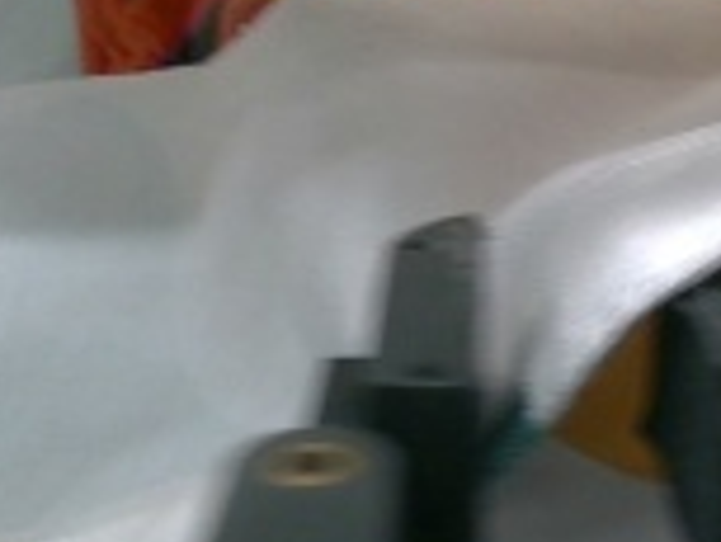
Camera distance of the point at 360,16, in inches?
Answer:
I'd estimate 5.4 in.
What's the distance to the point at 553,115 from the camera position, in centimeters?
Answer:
I'd say 12.5 cm.
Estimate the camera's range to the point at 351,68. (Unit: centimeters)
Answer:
14.2 cm from the camera.
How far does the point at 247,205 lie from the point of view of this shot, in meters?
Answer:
Looks like 0.153 m.
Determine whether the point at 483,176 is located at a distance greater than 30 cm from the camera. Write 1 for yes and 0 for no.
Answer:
0
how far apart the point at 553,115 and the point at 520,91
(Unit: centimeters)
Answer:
About 0.6 cm apart.
